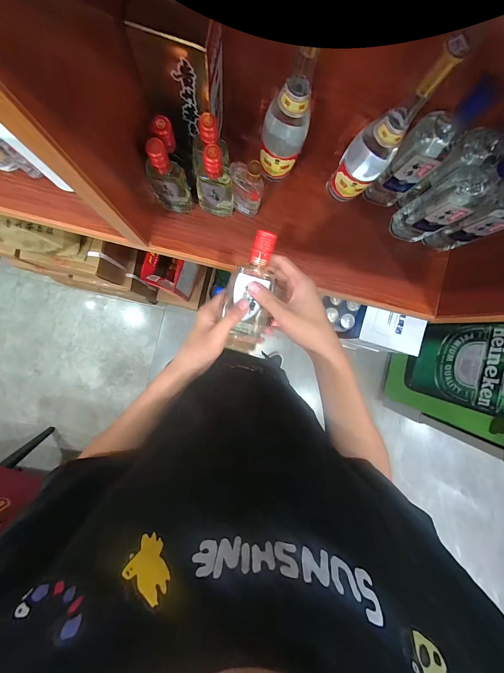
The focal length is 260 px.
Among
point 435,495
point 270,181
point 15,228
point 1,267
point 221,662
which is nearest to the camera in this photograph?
point 221,662

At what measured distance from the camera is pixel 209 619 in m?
0.143

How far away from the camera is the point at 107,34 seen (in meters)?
0.250

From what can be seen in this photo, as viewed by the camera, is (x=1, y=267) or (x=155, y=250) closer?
(x=155, y=250)

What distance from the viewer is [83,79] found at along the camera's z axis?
0.796ft

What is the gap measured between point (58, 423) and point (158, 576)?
1.757m

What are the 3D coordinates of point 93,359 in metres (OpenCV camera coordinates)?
(-0.919, 0.133, 1.511)

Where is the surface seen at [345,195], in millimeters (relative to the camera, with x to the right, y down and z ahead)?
(184, -277, 512)

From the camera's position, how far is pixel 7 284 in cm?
141.7

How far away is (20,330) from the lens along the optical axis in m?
1.449

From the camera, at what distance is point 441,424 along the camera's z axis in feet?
3.879

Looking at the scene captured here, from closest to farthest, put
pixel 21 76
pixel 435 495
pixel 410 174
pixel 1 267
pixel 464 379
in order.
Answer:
pixel 21 76
pixel 410 174
pixel 464 379
pixel 1 267
pixel 435 495

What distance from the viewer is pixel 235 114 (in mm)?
481

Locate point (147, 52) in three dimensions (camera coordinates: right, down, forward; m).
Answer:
(-0.141, -0.380, 0.350)

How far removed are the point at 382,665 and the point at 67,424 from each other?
1.823 metres

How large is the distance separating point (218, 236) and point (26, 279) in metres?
1.462

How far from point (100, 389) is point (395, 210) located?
65.21 inches

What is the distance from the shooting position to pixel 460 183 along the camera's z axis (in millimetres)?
408

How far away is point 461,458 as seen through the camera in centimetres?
173.2

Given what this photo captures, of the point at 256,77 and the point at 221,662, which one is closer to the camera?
the point at 221,662

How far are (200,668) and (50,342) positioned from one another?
1.769 m

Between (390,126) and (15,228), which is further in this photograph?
(15,228)

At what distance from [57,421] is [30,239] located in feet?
3.934
